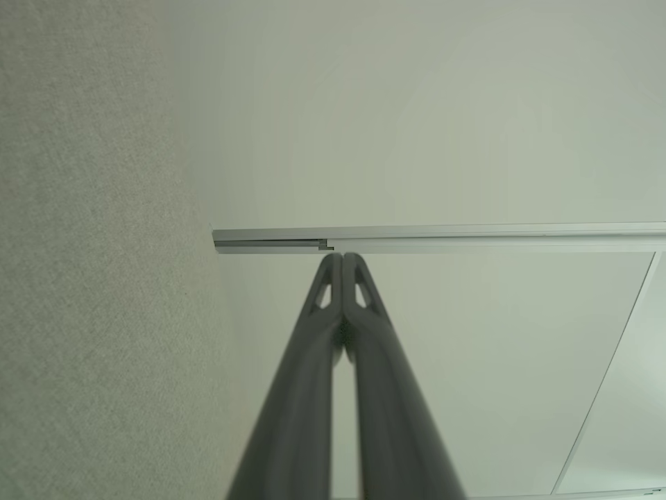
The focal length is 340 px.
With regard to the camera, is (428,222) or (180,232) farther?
(428,222)

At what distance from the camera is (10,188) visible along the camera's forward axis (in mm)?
162

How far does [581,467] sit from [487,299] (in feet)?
2.58

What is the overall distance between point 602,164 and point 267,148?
0.67 m

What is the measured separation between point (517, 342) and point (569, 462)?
0.58 m

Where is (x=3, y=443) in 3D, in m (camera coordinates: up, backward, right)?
(-0.089, -0.157, -0.151)

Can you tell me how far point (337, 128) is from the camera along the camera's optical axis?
63.8 centimetres

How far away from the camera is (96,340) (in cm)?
21.7

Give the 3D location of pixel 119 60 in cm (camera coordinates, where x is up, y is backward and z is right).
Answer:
(13.8, -24.6, -15.5)

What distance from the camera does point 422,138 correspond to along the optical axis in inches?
25.15

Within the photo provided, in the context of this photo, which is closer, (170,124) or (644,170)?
(170,124)

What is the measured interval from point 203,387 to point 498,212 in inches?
24.76

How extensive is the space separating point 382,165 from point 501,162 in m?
0.24

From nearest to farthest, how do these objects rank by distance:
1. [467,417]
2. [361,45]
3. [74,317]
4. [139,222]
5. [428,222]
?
1. [74,317]
2. [139,222]
3. [361,45]
4. [428,222]
5. [467,417]

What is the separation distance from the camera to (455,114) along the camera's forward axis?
2.014 ft

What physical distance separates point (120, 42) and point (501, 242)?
73.2 centimetres

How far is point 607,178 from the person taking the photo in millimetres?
652

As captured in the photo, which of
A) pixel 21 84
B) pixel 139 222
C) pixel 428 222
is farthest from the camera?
pixel 428 222

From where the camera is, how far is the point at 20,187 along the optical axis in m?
0.17

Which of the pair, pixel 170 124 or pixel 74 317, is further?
pixel 170 124

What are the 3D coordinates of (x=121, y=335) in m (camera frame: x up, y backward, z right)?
(-0.058, -0.240, -0.144)

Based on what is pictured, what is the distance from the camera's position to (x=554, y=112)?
0.60 metres

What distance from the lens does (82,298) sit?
0.21m
